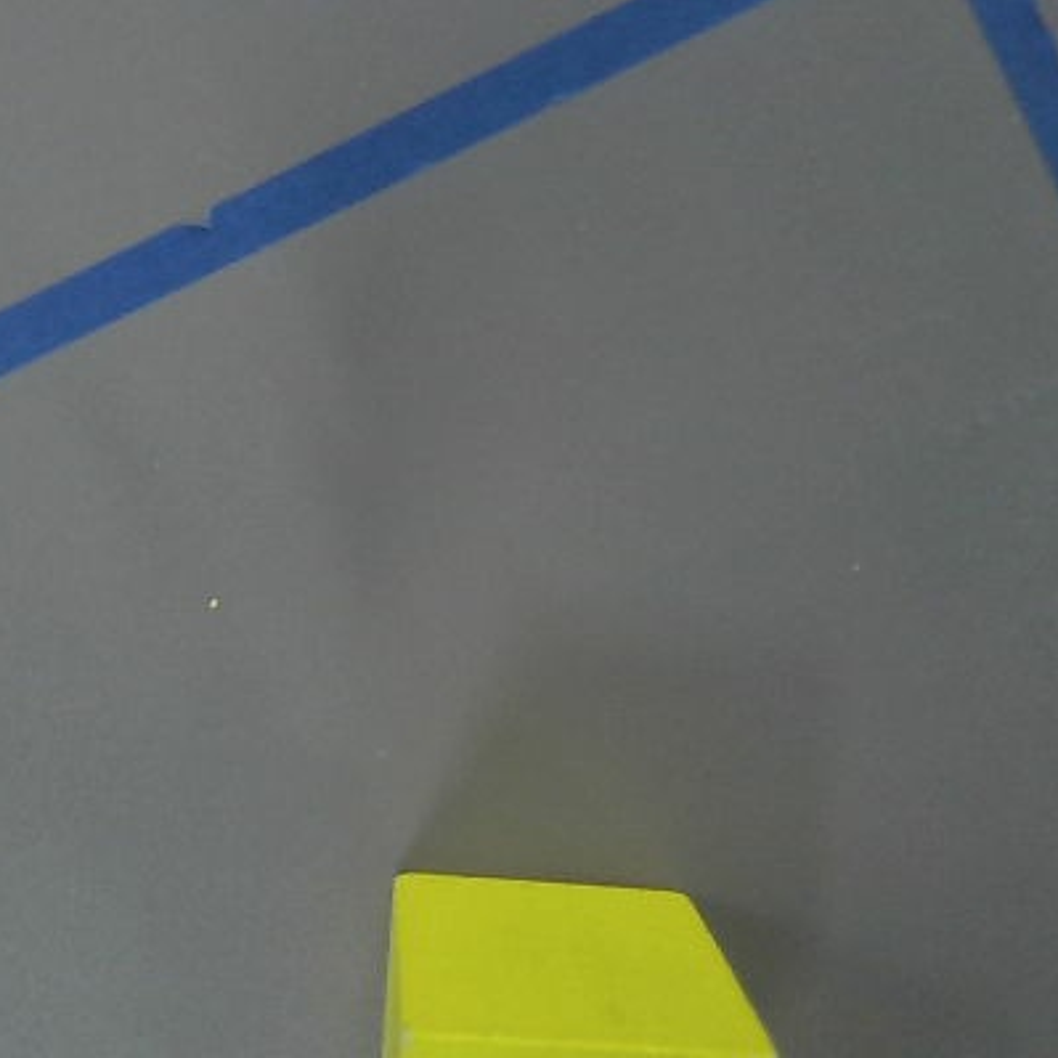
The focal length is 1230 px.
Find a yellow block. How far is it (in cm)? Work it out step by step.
Location: (505, 966)
Edges: (391, 965), (725, 965)
Size in the image = 725 − 391 = 334 px
Physical size ≈ 5.1 cm
Distance = focal length × physical size / size in the image = 1230 × 5.1 / 334 = 18.8 cm
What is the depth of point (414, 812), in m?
0.212
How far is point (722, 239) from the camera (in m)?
0.205
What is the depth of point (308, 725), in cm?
21.1
